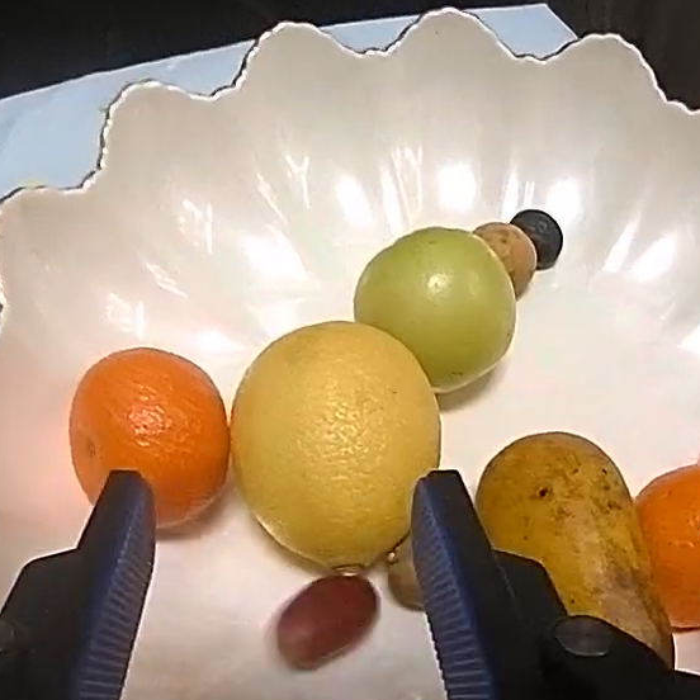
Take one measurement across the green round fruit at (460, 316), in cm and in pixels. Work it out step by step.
Physical size ≈ 4.6 cm
Opposite edges: (383, 250), (504, 354)
Apparent size = √((504 - 383)² + (354 - 250)²) = 160 px
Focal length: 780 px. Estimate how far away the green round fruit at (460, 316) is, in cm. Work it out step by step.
Depth = focal length · physical size / apparent size = 780 · 4.6 / 160 = 22.4 cm
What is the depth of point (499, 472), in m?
0.177
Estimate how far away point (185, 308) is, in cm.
24.5
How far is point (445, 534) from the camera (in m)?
0.101
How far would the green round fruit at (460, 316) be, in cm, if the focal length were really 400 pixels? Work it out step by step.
Depth = focal length · physical size / apparent size = 400 · 4.6 / 160 = 11.5 cm
